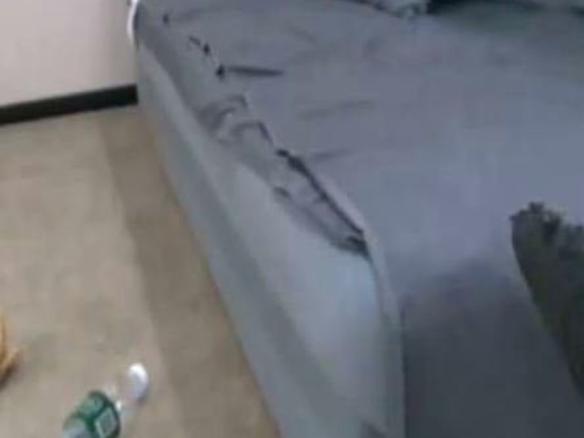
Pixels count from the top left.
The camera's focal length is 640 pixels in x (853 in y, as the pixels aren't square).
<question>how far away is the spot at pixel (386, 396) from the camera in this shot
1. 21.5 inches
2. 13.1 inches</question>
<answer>1. 21.5 inches</answer>
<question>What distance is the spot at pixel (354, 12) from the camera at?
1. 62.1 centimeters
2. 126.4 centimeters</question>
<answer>2. 126.4 centimeters</answer>
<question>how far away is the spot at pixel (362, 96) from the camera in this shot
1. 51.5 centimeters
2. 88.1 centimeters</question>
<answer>2. 88.1 centimeters</answer>
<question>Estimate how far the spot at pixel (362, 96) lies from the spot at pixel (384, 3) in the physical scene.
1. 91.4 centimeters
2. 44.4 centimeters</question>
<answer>2. 44.4 centimeters</answer>
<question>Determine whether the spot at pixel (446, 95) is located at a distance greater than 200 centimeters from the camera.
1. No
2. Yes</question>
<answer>1. No</answer>
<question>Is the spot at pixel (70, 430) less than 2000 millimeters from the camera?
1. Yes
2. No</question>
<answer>1. Yes</answer>
